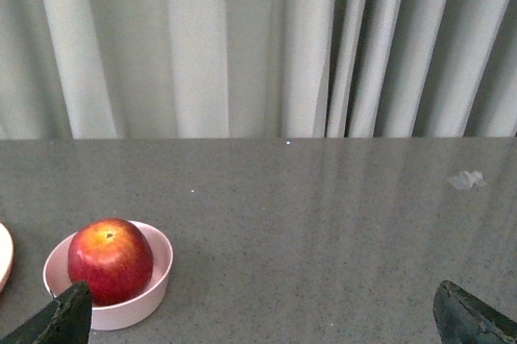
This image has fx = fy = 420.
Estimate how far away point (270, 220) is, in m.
0.512
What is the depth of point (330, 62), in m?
0.631
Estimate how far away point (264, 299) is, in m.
0.404
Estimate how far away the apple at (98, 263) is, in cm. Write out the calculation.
Real size: about 7.6 cm
Edge pixels: (68, 271), (152, 250)
Size in the image = sqrt((152 - 68)^2 + (271 - 250)^2) = 87 px
Distance from the camera = focal length * real size / size in the image = 420 * 7.6 / 87 = 36.7 cm
